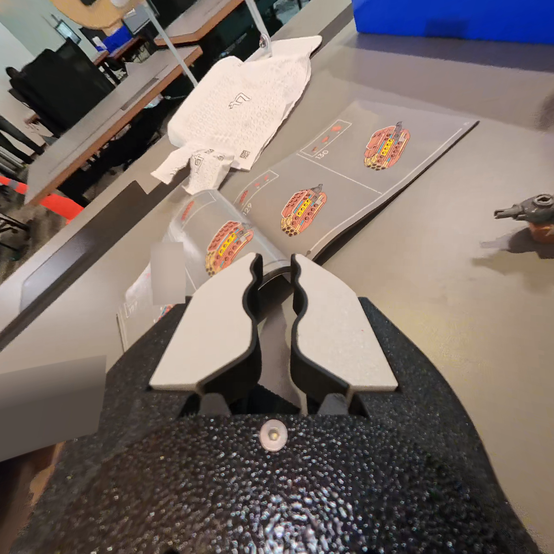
How far is the spot at (x=72, y=29) from where the picture was taken (centimetres)? Reply in plain English.
=> The depth is 410.4 centimetres.
Compute the depth of the spot at (x=471, y=51) in camera coordinates. Measure in centimetres. Reply in plain English.
=> Approximately 22.0 centimetres.
the depth at the spot at (x=8, y=535) (centimetres)? Reply in plain English.
=> About 17.6 centimetres.
what depth is the spot at (x=132, y=340) at
Measure in centimetres. Reply in plain English.
=> 22.0 centimetres, roughly.
Could you tell me how far apart the spot at (x=72, y=29) and the spot at (x=329, y=0) really are (centimetres)? Reply in plain English.
=> Estimated: 649.2 centimetres.
Which one is more in the foreground, the spot at (x=549, y=355) or the spot at (x=329, y=0)? Reply in plain English.
=> Should be the spot at (x=549, y=355).
